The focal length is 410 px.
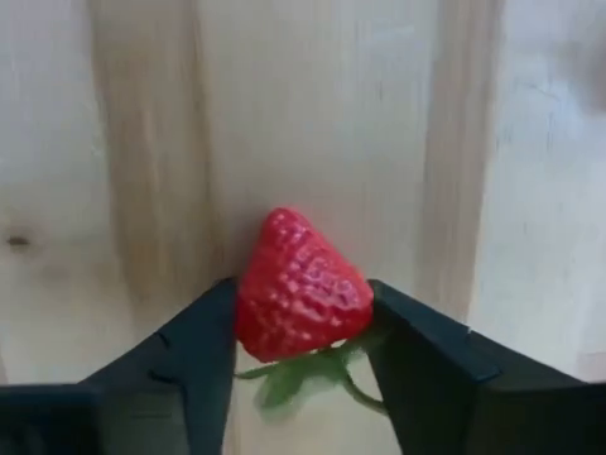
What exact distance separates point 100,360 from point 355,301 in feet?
0.22

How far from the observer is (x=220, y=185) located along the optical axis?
0.319ft

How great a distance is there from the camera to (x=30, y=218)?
0.09m

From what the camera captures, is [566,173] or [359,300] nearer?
[359,300]

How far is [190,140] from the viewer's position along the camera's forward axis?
93 millimetres

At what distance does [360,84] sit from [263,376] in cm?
8.1

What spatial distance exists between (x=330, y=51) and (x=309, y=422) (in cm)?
10.2

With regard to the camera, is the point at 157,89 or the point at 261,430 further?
the point at 261,430

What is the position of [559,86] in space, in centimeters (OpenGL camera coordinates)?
(6.8, 3.7, -11.4)

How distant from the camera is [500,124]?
0.368 ft

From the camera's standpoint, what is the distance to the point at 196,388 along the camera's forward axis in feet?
0.20

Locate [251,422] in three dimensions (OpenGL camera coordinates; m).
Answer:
(-0.015, -0.056, -0.117)

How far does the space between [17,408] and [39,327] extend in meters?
0.07

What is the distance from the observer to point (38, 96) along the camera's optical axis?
8.2 cm

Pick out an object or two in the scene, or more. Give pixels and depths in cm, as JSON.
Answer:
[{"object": "red strawberry", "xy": [298, 301], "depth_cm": 8.6}]

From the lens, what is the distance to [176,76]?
8.8cm

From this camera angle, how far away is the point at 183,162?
94 mm

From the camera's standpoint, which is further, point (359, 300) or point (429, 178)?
point (429, 178)
